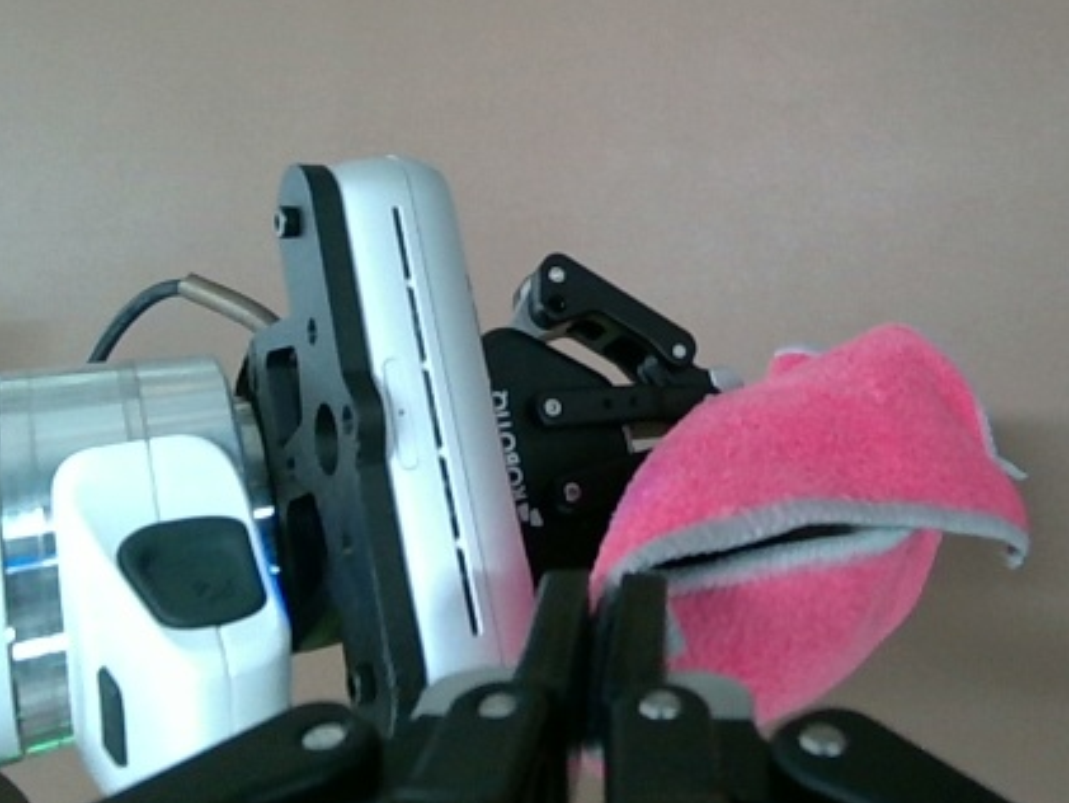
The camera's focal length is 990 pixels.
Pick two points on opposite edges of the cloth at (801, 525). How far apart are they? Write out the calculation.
Actual size ≈ 5.9 cm
Opposite edges: (715, 397), (879, 642)
Size in the image = √((879 − 715)² + (642 − 397)²) = 295 px
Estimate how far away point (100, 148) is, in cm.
70.7
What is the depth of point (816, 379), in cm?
20.1
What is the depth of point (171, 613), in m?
0.183
